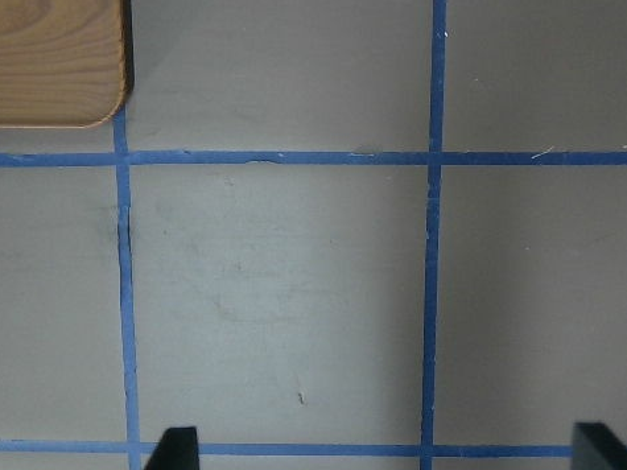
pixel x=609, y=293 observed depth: 47.5 centimetres
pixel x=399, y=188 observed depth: 46.9 centimetres
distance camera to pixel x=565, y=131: 45.6 centimetres
